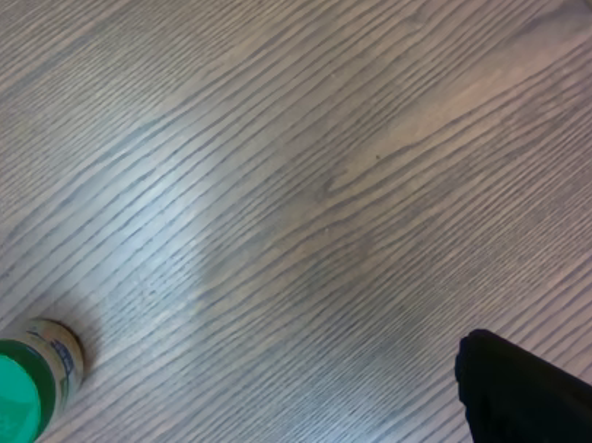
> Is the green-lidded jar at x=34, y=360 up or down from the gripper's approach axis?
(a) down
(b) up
a
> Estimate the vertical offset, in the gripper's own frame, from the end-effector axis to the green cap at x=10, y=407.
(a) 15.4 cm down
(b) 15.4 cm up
a
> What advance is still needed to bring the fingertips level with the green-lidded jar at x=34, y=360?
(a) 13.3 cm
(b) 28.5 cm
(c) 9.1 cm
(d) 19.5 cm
a
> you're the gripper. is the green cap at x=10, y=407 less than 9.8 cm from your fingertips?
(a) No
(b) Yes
a
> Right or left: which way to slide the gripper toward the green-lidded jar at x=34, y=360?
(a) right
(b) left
b
